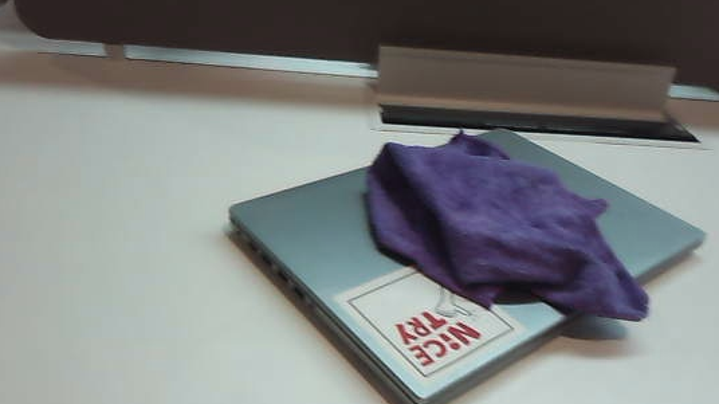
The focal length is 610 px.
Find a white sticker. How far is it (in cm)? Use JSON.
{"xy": [432, 326], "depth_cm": 38.1}
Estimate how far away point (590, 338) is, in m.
0.416
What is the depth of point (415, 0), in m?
0.715
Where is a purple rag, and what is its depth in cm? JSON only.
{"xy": [486, 222], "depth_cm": 42.5}
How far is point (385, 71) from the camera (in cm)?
73.6
